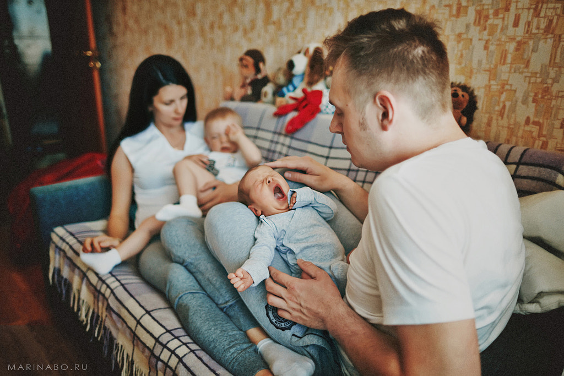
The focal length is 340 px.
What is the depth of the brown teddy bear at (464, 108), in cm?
127.2
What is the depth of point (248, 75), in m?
2.133
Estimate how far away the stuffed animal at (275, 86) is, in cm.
207.0
